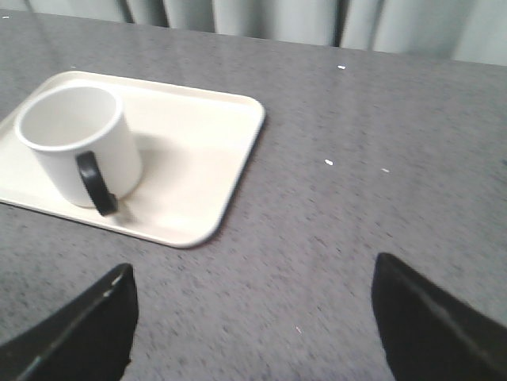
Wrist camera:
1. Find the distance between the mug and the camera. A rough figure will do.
16 inches, roughly.
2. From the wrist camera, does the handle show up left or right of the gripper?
That's left.
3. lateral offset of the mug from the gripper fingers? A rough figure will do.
About 7 inches left.
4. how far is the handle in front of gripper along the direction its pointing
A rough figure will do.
9 inches forward.
